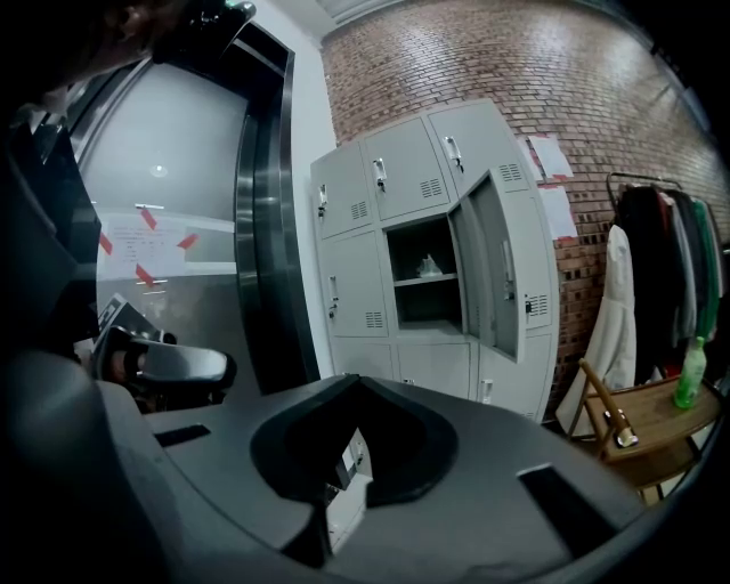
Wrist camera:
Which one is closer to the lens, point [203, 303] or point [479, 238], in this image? point [479, 238]
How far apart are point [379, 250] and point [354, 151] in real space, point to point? 19.3 in
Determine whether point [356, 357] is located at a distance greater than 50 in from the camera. no
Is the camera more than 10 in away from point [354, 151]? yes
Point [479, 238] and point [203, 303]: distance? 37.9 in
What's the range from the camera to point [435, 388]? 23.3 in
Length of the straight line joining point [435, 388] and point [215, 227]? 44.5 in
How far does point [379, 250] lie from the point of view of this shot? 25.7 in
